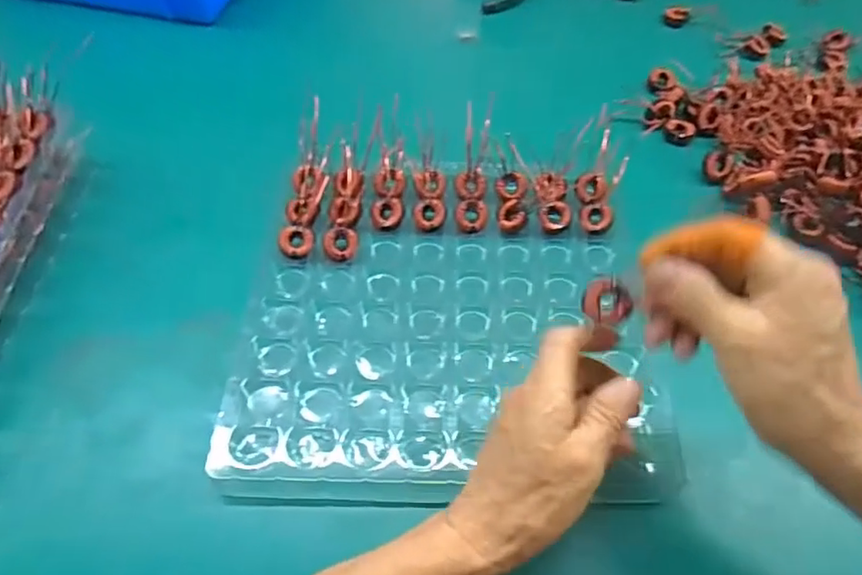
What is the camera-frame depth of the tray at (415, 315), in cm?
42.3
